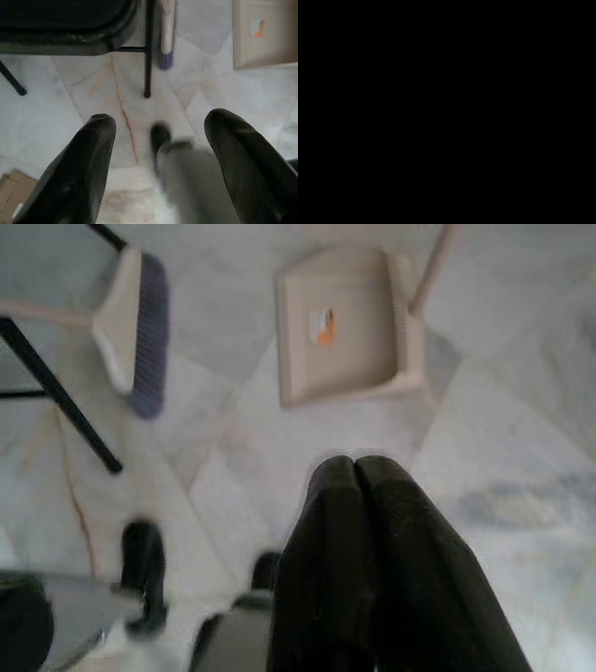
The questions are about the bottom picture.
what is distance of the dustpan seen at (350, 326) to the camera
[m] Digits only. 0.67
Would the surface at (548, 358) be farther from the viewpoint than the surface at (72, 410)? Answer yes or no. yes
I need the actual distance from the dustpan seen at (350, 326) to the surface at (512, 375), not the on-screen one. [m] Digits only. 0.30
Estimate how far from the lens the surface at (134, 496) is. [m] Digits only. 0.67
